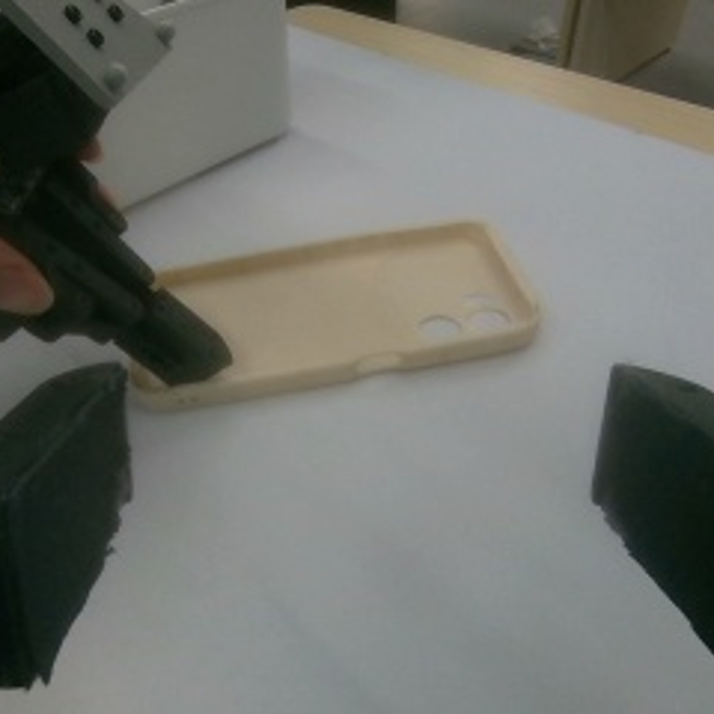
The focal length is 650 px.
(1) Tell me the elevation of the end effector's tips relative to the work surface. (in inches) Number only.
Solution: 4.2
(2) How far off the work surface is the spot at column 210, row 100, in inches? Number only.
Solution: 1.6
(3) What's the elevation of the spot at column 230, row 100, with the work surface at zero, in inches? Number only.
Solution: 1.5
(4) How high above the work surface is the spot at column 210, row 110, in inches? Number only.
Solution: 1.4
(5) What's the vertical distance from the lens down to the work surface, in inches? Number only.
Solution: 7.6
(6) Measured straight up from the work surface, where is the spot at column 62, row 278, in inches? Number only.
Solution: 2.6
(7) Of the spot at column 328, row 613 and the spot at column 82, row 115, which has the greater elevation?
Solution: spot at column 82, row 115
